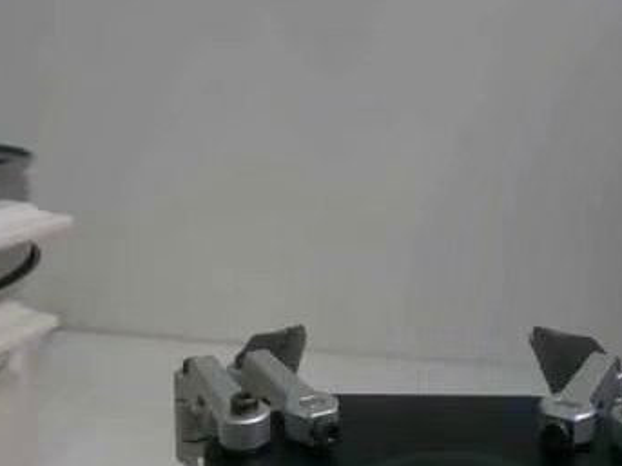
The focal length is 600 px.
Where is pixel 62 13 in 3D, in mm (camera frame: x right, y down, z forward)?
(-258, -231, 657)

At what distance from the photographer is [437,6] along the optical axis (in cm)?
56.9

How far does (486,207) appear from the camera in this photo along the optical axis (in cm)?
60.2

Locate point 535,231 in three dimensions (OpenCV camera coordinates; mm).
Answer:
(232, -1, 597)

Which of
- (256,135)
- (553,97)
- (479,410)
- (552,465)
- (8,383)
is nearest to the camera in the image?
(552,465)

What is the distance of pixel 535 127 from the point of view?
57.4 centimetres

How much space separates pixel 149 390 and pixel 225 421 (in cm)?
45.3

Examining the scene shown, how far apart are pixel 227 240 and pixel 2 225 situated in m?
0.34

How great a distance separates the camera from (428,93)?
590mm

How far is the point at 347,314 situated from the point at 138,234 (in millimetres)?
244

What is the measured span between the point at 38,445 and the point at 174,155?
303mm

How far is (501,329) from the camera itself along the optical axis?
62.7 centimetres

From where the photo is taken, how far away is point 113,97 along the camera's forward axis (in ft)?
2.18

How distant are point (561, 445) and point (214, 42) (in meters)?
0.57

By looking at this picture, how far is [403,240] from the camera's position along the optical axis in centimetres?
62.8

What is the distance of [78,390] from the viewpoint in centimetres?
57.6

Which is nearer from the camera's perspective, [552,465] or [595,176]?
[552,465]

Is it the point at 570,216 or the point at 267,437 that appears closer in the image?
the point at 267,437

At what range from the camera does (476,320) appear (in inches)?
24.83

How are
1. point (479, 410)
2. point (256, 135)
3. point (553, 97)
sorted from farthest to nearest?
1. point (256, 135)
2. point (553, 97)
3. point (479, 410)

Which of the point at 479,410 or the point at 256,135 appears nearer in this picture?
the point at 479,410

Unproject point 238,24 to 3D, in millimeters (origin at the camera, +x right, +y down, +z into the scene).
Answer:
(-72, -213, 619)

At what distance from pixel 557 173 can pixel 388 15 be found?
0.760ft
